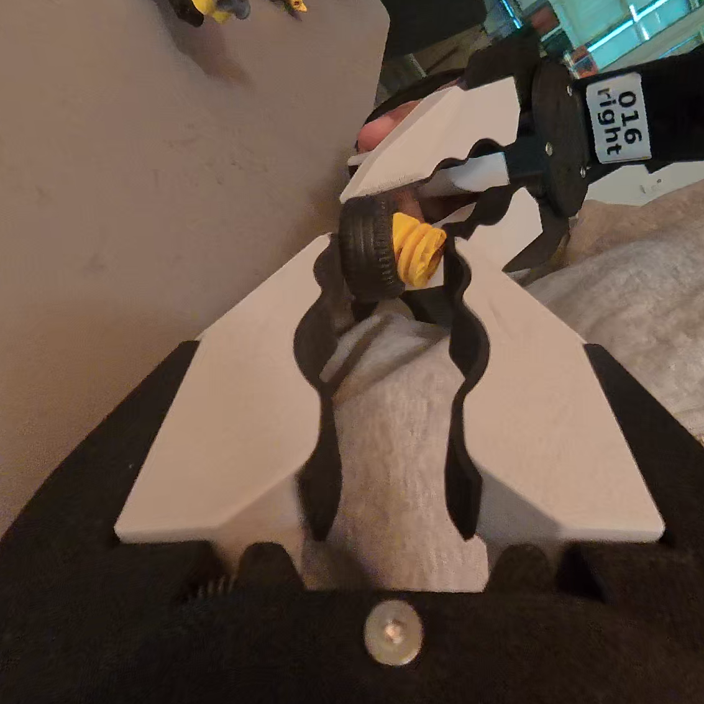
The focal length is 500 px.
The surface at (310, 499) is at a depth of 7.5 centimetres.
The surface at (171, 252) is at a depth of 17.2 centimetres.
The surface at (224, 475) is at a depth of 7.5 centimetres.
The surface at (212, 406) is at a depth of 8.5 centimetres.
